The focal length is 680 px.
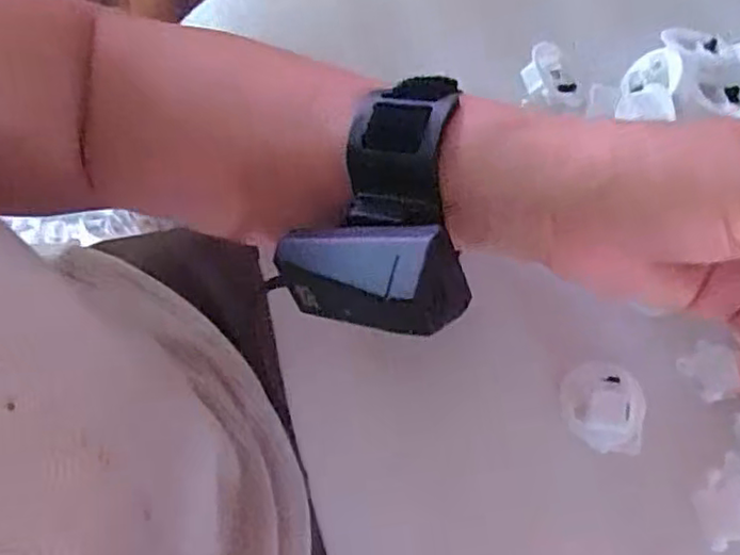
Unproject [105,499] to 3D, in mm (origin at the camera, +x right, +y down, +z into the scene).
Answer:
(-80, 67, 209)

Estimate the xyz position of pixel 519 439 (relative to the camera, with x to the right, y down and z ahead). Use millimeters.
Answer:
(70, 75, 316)

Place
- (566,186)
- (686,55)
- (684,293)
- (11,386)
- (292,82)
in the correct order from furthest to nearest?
(686,55) → (292,82) → (684,293) → (566,186) → (11,386)

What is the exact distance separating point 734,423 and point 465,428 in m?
0.115

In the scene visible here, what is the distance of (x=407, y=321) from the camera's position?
0.231m

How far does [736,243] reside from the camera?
19.5 centimetres

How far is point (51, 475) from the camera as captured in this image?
0.193 m

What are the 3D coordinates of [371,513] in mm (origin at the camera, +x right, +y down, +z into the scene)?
(1, 112, 323)

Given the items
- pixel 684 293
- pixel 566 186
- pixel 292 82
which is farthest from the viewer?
pixel 292 82

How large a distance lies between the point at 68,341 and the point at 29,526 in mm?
57

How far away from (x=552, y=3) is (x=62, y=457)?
1.128 ft

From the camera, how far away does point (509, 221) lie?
23.4 cm

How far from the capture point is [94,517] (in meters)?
0.204

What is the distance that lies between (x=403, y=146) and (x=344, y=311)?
2.43 inches

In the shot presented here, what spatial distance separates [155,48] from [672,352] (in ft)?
0.827

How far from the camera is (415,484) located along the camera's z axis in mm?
324

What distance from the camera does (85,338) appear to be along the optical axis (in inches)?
8.94

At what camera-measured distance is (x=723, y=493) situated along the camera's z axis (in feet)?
0.849

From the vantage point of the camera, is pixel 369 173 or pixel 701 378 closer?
pixel 369 173

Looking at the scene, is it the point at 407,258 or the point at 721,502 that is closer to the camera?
the point at 407,258

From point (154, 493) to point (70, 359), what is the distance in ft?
0.188

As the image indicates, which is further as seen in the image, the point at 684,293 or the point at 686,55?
the point at 686,55

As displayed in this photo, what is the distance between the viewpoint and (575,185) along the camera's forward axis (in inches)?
8.36
